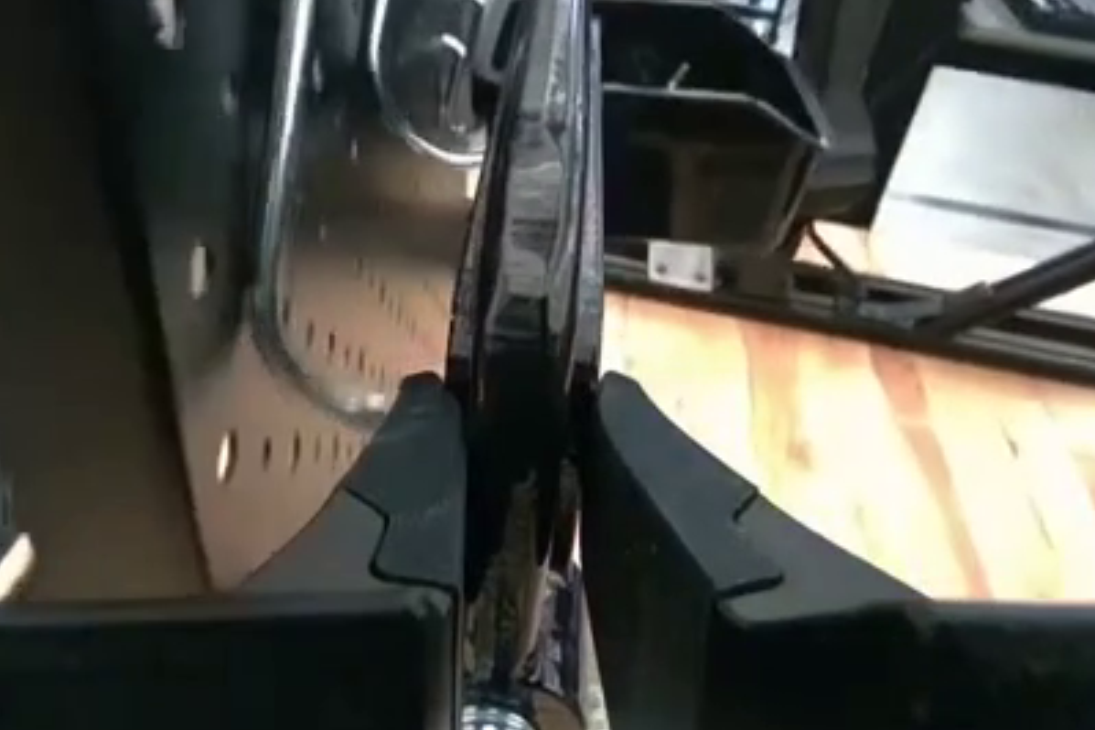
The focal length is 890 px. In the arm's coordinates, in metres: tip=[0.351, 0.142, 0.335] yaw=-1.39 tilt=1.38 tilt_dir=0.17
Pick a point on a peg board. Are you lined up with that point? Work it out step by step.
Peg board: pixel (122, 122)
Spot straight below the gripper: (539, 421)
Gap right in the image ≈ -0.040 m
Gap up in the image ≈ -0.017 m, ignoring height (the point only appears above the landing spot because of the viewpoint)
Image right, in the arm's axes = (cos(yaw), sin(yaw)) = (cos(-1.39), sin(-1.39)) = (0.180, -0.984)
Image up, in the arm's axes = (-sin(yaw), cos(yaw)) = (0.984, 0.180)
Move = gap right × image right + gap up × image up = -0.040 × (0.180, -0.984) + (-0.017) × (0.984, 0.180) = (-0.024, 0.036) m
New position = tip + move = (0.351, 0.142) + (-0.024, 0.036) = (0.327, 0.178) m
Distance to move = √((-0.024)² + 0.036²) = 0.043 m
Lined up (within 0.02 m)? 0.043 ≥ 0.02, so no
